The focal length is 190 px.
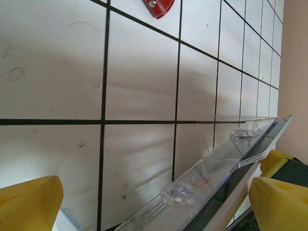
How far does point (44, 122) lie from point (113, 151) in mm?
64

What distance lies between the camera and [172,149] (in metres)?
0.233

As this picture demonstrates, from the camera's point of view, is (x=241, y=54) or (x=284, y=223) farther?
(x=241, y=54)

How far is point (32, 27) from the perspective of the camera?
0.410 ft

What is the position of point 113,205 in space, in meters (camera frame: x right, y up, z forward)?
(-0.037, -0.083, 0.177)

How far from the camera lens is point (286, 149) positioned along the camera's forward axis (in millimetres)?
599

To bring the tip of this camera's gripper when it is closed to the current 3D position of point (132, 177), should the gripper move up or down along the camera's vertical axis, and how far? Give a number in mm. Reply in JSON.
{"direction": "down", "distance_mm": 27}

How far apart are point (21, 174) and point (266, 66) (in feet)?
1.781

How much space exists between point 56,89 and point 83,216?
0.105 metres

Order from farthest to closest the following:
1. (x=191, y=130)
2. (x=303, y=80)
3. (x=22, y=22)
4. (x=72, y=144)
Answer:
(x=303, y=80) > (x=191, y=130) > (x=72, y=144) > (x=22, y=22)

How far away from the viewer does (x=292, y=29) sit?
597mm

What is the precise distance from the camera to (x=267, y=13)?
1.531 feet

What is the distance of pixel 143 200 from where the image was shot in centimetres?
20.2

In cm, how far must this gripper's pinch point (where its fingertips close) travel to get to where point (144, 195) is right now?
12.0

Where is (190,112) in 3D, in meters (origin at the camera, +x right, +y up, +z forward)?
(0.050, 0.005, 0.256)

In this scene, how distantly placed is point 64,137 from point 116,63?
3.05 inches

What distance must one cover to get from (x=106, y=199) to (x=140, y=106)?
92 mm

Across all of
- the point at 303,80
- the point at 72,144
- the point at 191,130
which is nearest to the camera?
the point at 72,144

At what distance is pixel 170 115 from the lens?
0.745 ft

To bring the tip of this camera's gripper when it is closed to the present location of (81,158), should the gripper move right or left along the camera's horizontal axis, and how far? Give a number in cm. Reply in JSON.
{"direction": "left", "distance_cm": 5.9}

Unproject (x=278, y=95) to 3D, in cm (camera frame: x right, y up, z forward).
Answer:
(38.0, 6.6, 57.3)

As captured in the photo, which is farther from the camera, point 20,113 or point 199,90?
point 199,90

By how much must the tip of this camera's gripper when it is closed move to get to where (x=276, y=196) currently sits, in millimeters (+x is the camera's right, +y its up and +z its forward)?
(48, 2, -19)

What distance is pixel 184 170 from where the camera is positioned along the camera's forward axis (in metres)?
0.253

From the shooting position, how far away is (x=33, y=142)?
12.9 cm

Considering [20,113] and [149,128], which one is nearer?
[20,113]

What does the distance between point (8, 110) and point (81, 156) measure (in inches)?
2.36
